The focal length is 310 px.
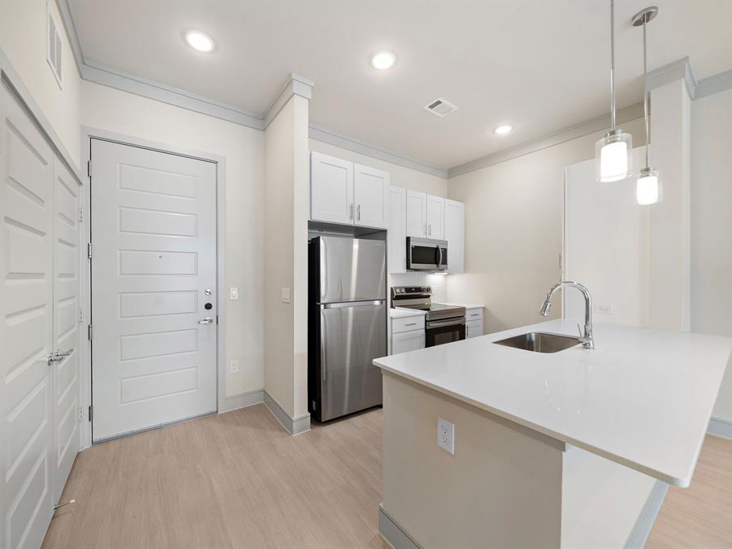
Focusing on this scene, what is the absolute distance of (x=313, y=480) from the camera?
6.40ft

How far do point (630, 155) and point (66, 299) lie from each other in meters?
3.24

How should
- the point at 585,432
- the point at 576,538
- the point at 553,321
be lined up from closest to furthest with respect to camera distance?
the point at 585,432 → the point at 576,538 → the point at 553,321

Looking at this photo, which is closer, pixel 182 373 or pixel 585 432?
pixel 585 432

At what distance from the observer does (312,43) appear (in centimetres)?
218

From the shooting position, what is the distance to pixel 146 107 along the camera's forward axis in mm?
2521

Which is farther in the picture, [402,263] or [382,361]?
[402,263]

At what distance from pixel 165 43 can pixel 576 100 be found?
135 inches

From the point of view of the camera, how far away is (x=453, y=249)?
4447mm

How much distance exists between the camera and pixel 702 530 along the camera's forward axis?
163 centimetres

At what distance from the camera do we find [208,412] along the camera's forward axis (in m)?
2.78

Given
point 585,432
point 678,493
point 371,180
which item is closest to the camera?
point 585,432

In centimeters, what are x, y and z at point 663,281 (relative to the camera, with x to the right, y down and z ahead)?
(233, 5, 254)

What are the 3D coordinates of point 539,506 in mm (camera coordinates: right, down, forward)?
(516, 692, 952)

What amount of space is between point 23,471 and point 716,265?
14.6 ft

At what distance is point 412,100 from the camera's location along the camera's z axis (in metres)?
2.92

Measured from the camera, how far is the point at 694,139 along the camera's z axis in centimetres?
270

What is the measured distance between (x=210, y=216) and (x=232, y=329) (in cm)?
106

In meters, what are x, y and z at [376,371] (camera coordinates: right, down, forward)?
(0.09, 0.94, 3.03)

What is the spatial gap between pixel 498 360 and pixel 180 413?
2.62 meters

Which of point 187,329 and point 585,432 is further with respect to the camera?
point 187,329

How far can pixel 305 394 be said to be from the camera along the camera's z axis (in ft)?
8.53

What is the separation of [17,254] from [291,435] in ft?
6.71
